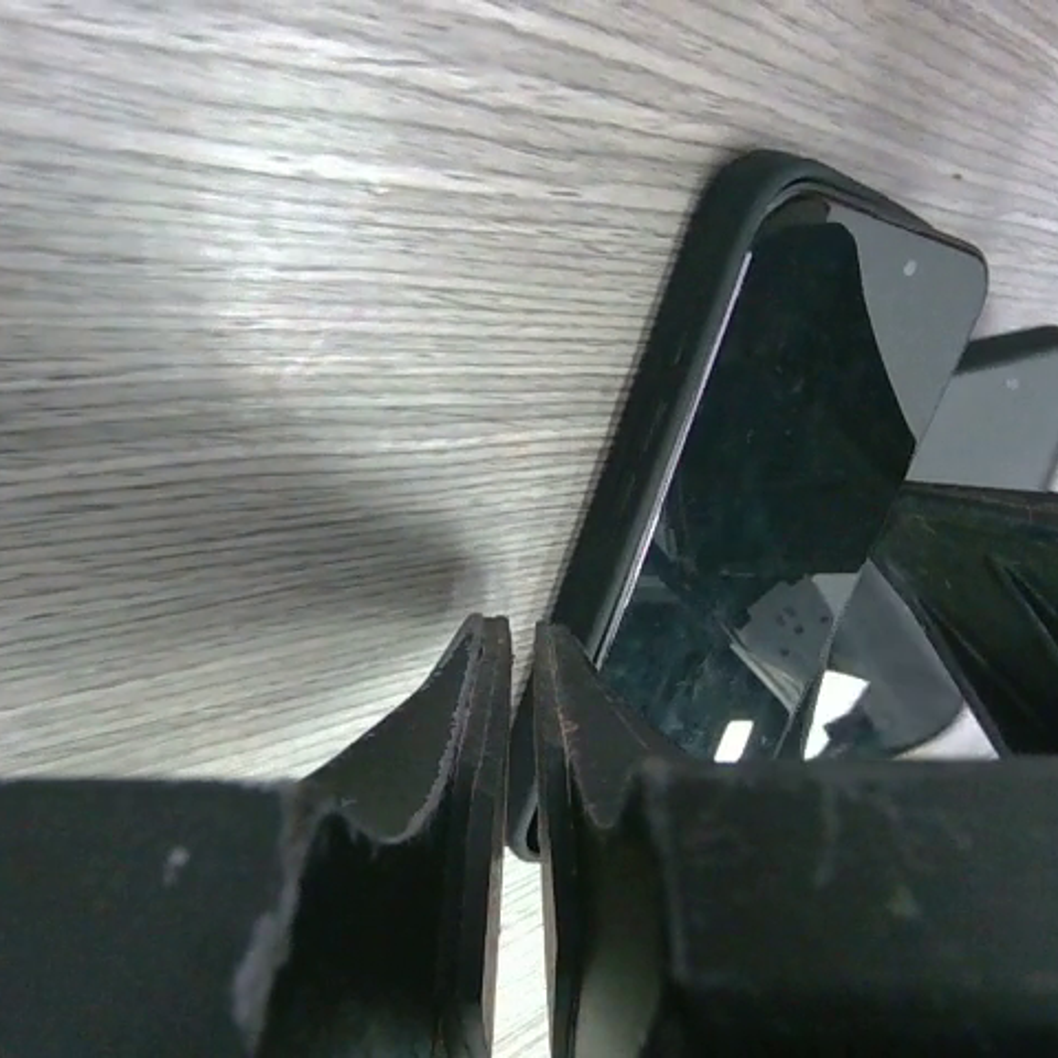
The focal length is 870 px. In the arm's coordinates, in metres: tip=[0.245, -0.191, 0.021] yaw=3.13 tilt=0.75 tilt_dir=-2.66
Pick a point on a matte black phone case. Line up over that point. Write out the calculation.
Matte black phone case: pixel (752, 181)
Going straight down, the gripper lands at: (481, 611)
Error right in the picture ≈ 0.050 m
Error up in the picture ≈ 0.070 m
Picture right, in the arm's axes = (cos(yaw), sin(yaw)) = (cos(3.13), sin(3.13)) = (-1.000, 0.012)
Picture up, in the arm's axes = (-sin(yaw), cos(yaw)) = (-0.012, -1.000)
Move = error right × picture right + error up × picture up = 0.050 × (-1.000, 0.012) + 0.070 × (-0.012, -1.000) = (-0.051, -0.069) m
Target = tip + move = (0.245, -0.191) + (-0.051, -0.069) = (0.194, -0.260) m
Distance to move = √((-0.051)² + (-0.069)²) = 0.086 m
Lined up to begin with (within 0.02 m)? 0.086 ≥ 0.02, so no
